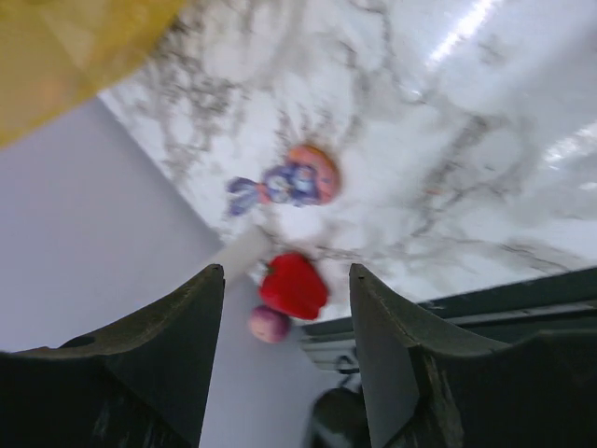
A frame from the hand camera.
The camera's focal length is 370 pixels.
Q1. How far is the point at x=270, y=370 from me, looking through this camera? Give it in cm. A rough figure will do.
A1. 68 cm

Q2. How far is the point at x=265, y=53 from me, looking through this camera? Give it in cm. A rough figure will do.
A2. 31 cm

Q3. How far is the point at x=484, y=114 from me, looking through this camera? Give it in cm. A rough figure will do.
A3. 22 cm

